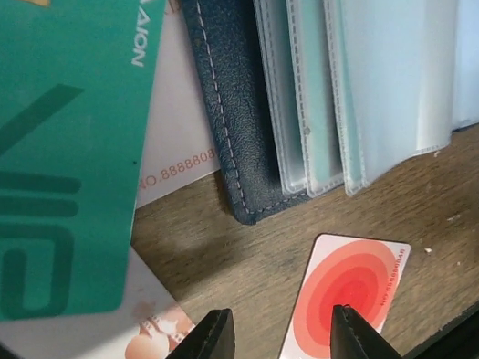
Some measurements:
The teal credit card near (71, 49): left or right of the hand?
Left, that's it.

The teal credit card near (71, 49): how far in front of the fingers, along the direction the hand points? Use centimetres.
About 0.9 centimetres, forward only.

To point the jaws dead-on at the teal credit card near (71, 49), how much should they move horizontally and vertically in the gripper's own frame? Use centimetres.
Move the gripper 4.4 centimetres left and 6.9 centimetres up.

